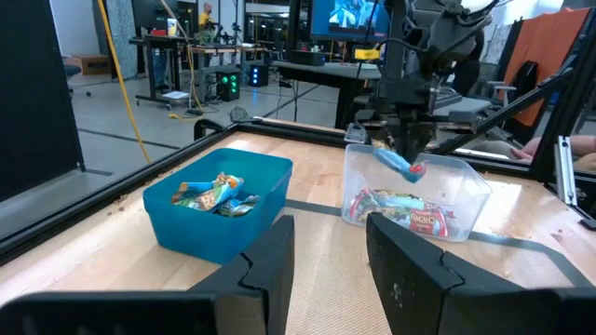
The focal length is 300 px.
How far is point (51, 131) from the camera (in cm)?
198.4
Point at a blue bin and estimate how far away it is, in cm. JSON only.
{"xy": [206, 235], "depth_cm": 31.5}
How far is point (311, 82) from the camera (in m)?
1.236
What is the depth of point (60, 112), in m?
2.019
